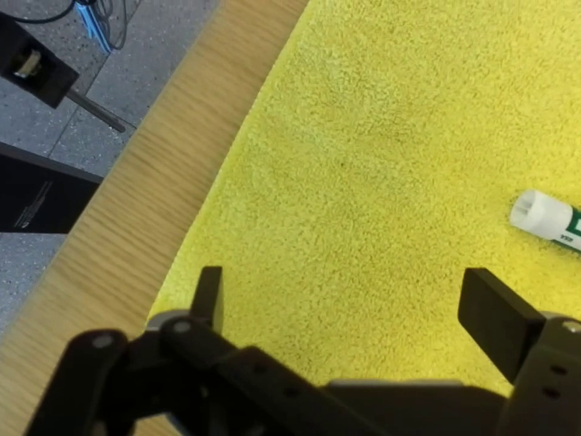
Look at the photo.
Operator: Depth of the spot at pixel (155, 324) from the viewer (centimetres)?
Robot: 21 cm
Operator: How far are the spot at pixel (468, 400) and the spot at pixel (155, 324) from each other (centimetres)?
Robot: 15 cm
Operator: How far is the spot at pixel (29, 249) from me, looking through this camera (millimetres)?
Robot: 948 mm
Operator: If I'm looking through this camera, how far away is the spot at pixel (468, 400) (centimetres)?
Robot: 9 cm
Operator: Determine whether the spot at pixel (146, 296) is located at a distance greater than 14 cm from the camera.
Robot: yes
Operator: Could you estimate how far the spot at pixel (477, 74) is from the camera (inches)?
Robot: 9 in
